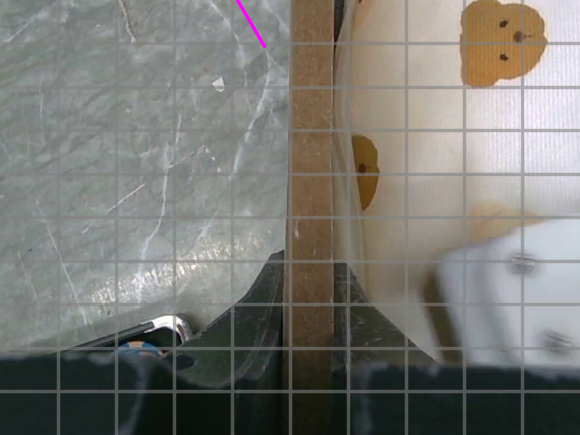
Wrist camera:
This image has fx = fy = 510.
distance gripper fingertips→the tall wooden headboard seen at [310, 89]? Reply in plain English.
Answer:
61 mm in a straight line.
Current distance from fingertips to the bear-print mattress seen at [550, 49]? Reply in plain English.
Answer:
127 mm away.
